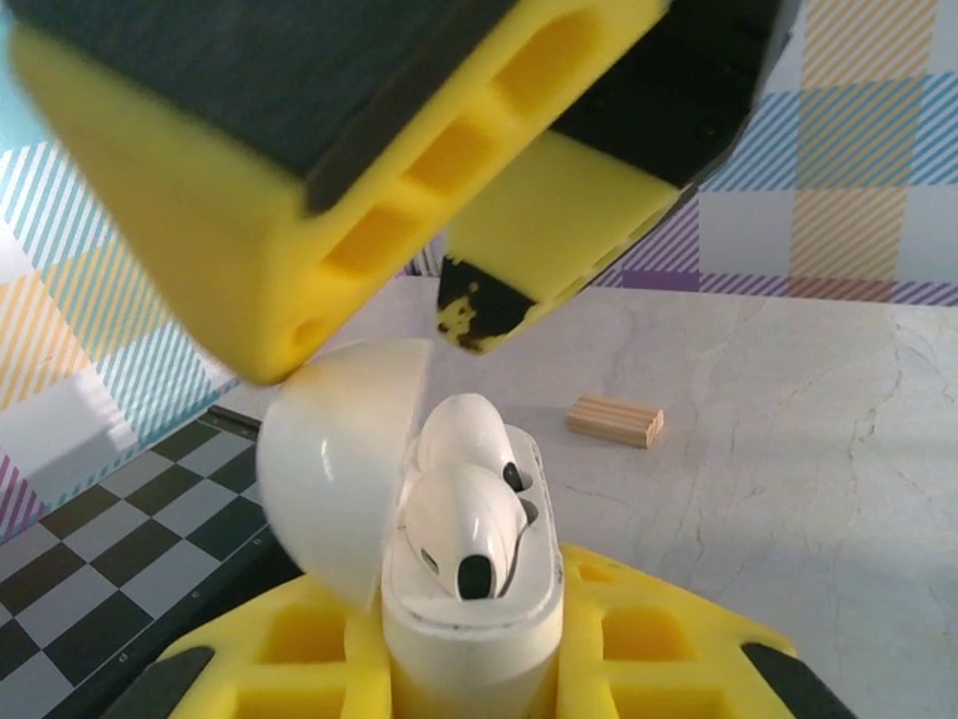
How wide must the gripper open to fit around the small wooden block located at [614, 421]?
0.030 m.
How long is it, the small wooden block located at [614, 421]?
0.062 m.
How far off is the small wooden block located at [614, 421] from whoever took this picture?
0.397 m.
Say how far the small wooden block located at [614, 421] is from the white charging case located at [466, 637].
0.357 m.
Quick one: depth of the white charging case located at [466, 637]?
0.055 m.
